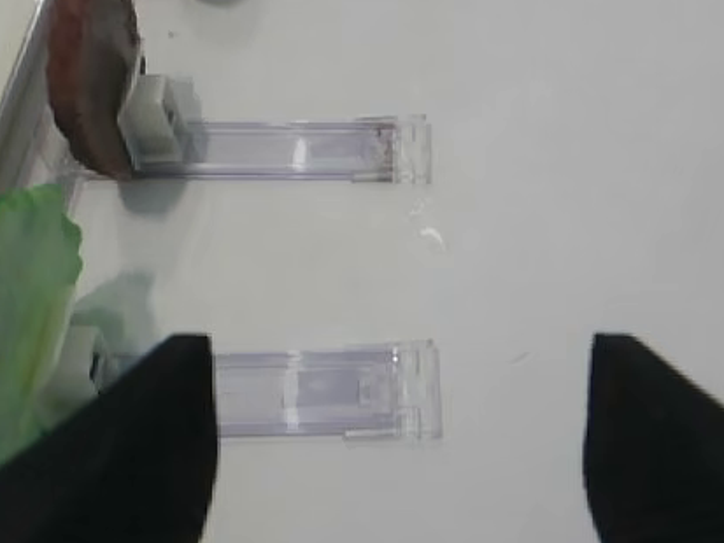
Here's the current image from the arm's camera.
closer to camera (point (488, 288) vs the loose lettuce leaf seen at (4, 310)):
loose lettuce leaf seen at (4, 310)
Euclidean point (479, 324)–the loose lettuce leaf seen at (4, 310) (meters):
0.182
measured distance point (670, 228) to point (488, 288) (meters):
0.091
depth reading for point (79, 32) (meters):
0.333
3D distance between point (670, 242) and point (79, 32) (meters):
0.265
real distance point (468, 295) to point (526, 321) (meters):
0.027
distance camera to point (670, 228) (meters):
0.384
